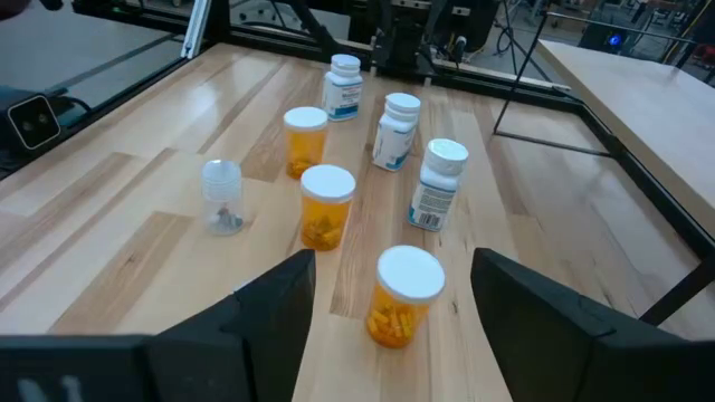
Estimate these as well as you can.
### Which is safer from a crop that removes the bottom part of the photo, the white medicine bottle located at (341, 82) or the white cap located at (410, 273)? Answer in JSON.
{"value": "the white medicine bottle"}

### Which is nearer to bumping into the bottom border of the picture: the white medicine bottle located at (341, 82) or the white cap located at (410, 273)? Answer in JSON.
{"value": "the white cap"}

